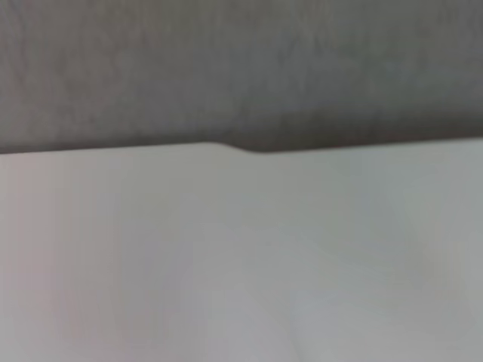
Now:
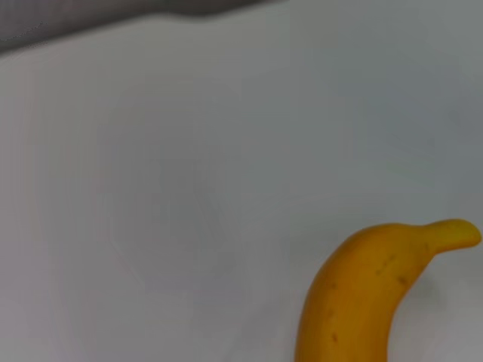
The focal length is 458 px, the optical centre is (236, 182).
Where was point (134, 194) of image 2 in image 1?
[185, 287]
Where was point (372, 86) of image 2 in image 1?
[408, 226]
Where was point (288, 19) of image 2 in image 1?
[333, 155]
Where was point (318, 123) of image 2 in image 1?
[360, 250]
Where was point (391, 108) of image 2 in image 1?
[426, 249]
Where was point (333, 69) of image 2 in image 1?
[373, 205]
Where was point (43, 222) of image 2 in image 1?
[92, 300]
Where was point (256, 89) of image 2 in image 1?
[304, 209]
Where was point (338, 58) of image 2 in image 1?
[377, 196]
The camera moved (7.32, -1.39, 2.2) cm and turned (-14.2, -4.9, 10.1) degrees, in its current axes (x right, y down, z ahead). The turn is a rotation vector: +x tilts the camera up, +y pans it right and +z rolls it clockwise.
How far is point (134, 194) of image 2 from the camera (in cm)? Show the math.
In image 1: (185, 287)
Lens distortion: small
With the camera's turn undone = (185, 287) rotated by (14.2, 4.9, -10.1) degrees = (234, 176)
Parallax in x = 234 - 134 = 100 px
Pixels from centre = 234 - 236 = -2 px
Depth = (focal length * move right - pixels from centre * move ahead) / parallax = (458 * 7.32 - (-2) * 2.2) / 100 = (3352.56 - (-4.4)) / 100 = 3356.96 / 100 = 33.6 cm
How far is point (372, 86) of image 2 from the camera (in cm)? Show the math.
In image 1: (408, 226)
Lens distortion: small
With the camera's turn undone = (408, 226) rotated by (14.2, 4.9, -10.1) degrees = (452, 75)
Parallax in x = 452 - 372 = 80 px
Pixels from centre = 452 - 236 = 216 px
Depth = (focal length * move right - pixels from centre * move ahead) / parallax = (458 * 7.32 - 216 * 2.2) / 80 = (3352.56 - 475.2) / 80 = 2877.36 / 80 = 36.0 cm
